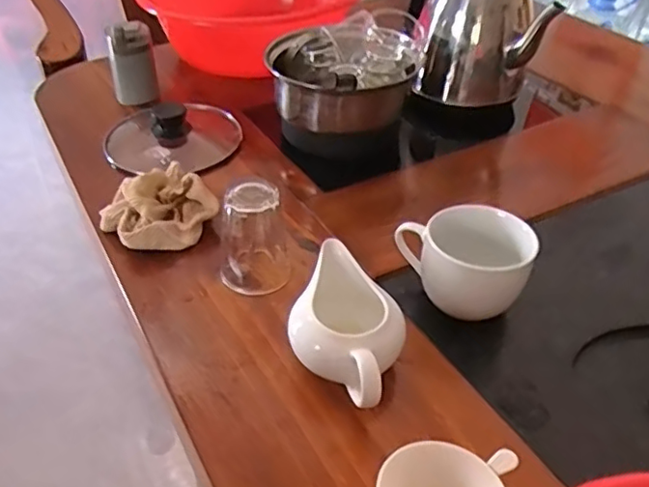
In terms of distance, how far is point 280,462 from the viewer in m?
0.374

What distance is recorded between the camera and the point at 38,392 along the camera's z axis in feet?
4.263

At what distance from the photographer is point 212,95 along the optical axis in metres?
0.829

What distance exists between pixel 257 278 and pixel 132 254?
129 mm

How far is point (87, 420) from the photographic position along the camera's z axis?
1182 mm

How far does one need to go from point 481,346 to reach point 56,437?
3.289 feet

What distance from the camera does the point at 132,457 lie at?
1099 millimetres

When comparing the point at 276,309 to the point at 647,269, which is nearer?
the point at 276,309

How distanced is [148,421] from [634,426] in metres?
0.944

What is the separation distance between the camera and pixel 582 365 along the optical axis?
0.455m

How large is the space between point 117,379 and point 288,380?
95.6 cm

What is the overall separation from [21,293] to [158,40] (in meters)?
0.906

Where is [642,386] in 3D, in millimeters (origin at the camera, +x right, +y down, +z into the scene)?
(220, 100, 445)

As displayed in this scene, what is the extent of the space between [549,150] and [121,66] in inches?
19.98

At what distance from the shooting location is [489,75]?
2.374 ft

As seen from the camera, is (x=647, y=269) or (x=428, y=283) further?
(x=647, y=269)

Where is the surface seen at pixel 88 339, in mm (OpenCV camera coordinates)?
(-563, 228, 1368)

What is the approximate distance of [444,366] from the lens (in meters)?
0.431

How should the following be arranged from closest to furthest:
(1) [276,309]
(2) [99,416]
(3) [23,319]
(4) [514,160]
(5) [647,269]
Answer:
(1) [276,309], (5) [647,269], (4) [514,160], (2) [99,416], (3) [23,319]

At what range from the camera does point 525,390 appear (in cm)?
43.1

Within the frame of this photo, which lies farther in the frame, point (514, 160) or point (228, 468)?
point (514, 160)

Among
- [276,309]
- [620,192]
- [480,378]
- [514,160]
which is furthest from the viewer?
[514,160]

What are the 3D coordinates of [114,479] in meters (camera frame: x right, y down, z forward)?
(-0.398, 0.447, 1.079)
